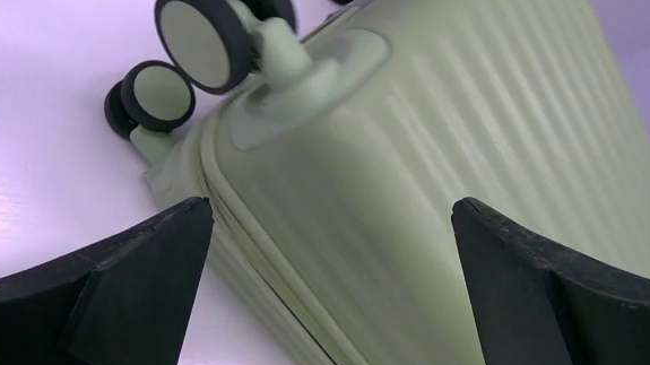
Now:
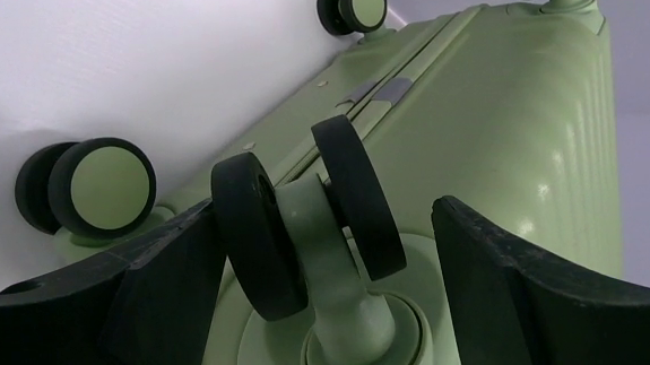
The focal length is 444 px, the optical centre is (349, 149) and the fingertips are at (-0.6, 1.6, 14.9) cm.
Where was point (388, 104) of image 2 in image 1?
[358, 7]
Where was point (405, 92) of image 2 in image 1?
out of view
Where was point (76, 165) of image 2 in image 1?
[134, 78]
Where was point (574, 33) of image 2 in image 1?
out of view
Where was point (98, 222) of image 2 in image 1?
[160, 114]
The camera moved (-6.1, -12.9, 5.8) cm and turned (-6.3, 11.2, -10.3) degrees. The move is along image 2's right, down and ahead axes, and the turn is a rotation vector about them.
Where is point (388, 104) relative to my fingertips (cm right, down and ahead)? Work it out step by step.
Same point in image 1: (358, 7)
Lens distortion: small
Corrected for the turn = (358, 7) rotated by (6.3, -11.2, 10.3) degrees = (301, -54)
Disparity in y = -54 - 104 = -158 px
Pixels from centre = -54 - 149 = -203 px
Depth = (focal length * move down - pixels from centre * move ahead) / disparity = (444 * (-12.9) - (-203) * 5.8) / (-158) = (-5727.6 - (-1177.4)) / (-158) = -4550.2 / (-158) = 28.8 cm
Right of the camera = (x - centre x) * depth / focal length = (388 - 349) * 28.8 / 444 = 2.5 cm
Down from the camera = (y - centre y) * depth / focal length = (104 - 149) * 28.8 / 444 = -2.9 cm
From the fingertips = (right, down, depth) - fingertips = (2.5, -2.9, 28.8) - (-0.6, 1.6, 14.9) = (3.1, -4.5, 13.9) cm
Is that point where the fingertips would close? no
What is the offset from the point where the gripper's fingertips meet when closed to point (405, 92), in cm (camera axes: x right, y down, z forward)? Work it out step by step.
Same point in image 1: out of view, so can't triangulate
Depth: about 30.0 cm
Right of the camera = (x - centre x) * depth / focal length = (405 - 349) * 30.0 / 444 = 3.8 cm
Down from the camera = (y - centre y) * depth / focal length = (92 - 149) * 30.0 / 444 = -3.9 cm
From the fingertips = (right, down, depth) - fingertips = (3.8, -3.9, 30.0) - (-0.6, 1.6, 14.9) = (4.4, -5.5, 15.1) cm
Is that point where the fingertips would close? no
